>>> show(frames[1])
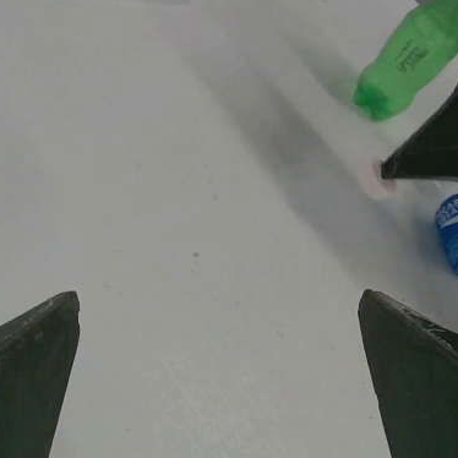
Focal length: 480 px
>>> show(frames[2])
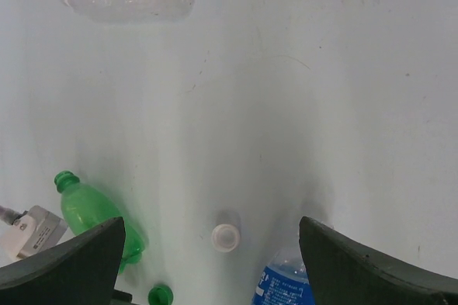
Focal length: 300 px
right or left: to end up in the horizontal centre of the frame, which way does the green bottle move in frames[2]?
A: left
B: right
B
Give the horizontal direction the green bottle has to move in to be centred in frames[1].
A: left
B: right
A
